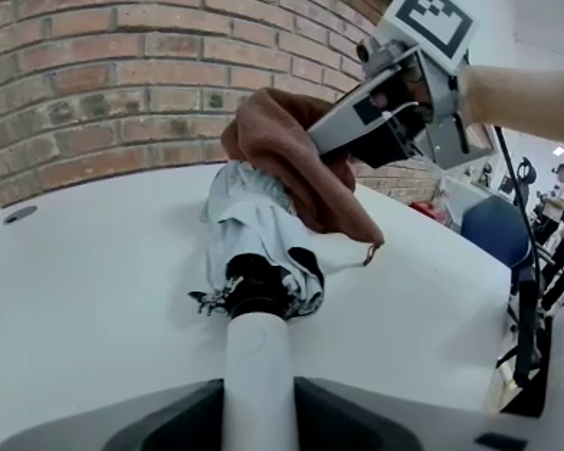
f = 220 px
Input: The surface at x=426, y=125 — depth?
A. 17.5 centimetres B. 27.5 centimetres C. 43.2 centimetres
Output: A. 17.5 centimetres
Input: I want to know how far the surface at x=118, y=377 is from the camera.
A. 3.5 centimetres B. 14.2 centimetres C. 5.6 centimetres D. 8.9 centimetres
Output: D. 8.9 centimetres
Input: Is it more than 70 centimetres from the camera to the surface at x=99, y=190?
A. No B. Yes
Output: A. No
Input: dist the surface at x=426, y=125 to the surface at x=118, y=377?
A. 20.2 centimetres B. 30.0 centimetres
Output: B. 30.0 centimetres
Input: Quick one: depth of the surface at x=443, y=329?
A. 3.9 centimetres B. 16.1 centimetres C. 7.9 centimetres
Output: B. 16.1 centimetres
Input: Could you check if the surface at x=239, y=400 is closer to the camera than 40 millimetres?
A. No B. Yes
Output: A. No
